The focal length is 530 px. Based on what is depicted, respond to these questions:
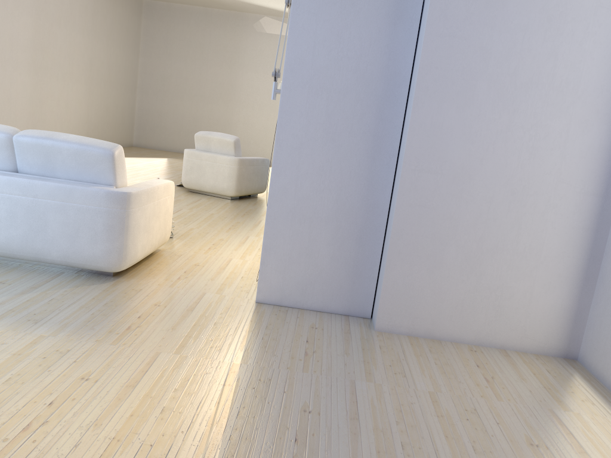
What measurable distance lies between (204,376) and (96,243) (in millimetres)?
1396

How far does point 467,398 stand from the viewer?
2.39 meters

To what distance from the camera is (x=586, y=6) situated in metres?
2.68

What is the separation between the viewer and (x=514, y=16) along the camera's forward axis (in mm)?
2709

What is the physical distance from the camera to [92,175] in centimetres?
328

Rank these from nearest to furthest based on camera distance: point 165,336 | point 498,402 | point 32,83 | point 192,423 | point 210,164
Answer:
1. point 192,423
2. point 498,402
3. point 165,336
4. point 210,164
5. point 32,83

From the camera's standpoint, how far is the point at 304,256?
126 inches

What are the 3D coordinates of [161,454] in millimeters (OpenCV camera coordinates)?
(-469, 733, 1722)

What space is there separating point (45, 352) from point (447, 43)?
243cm

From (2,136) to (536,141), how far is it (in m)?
3.10

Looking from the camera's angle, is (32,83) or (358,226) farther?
(32,83)

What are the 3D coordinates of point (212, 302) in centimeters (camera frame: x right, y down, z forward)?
(-56, 44, 317)

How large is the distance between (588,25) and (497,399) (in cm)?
193

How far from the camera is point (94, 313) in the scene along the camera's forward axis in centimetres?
277

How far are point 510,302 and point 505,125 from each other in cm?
98

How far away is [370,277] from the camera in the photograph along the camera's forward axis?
126 inches

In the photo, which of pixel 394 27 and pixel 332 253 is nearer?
pixel 394 27

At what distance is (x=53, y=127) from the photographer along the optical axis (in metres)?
9.55

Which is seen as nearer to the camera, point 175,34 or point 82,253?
point 82,253

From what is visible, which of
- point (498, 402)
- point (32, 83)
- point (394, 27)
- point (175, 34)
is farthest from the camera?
point (175, 34)

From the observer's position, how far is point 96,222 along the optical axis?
10.5 ft

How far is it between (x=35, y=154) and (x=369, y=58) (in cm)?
209

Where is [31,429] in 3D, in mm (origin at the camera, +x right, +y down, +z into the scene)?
(-909, 666, 1755)
